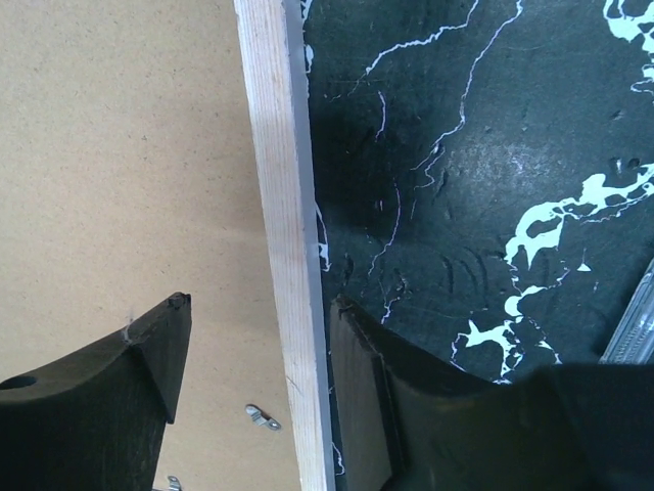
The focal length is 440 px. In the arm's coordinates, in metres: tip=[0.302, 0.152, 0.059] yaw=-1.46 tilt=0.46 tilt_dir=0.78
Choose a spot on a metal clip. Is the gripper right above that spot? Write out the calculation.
Metal clip: pixel (263, 419)
Spot straight below the gripper: (282, 258)
Error right in the picture: about -0.013 m
Error up in the picture: about -0.106 m
Picture right, in the arm's axes = (cos(yaw), sin(yaw)) = (cos(-1.46), sin(-1.46)) = (0.111, -0.994)
Picture up, in the arm's axes = (-sin(yaw), cos(yaw)) = (0.994, 0.111)
Move = error right * picture right + error up * picture up = -0.013 * (0.111, -0.994) + (-0.106) * (0.994, 0.111) = (-0.107, 0.001) m
Target = tip + move = (0.302, 0.152) + (-0.107, 0.001) = (0.195, 0.153) m
Length of the move = sqrt((-0.107)^2 + 0.001^2) = 0.107 m
Lined up (within 0.02 m)? 0.107 >= 0.02, so no
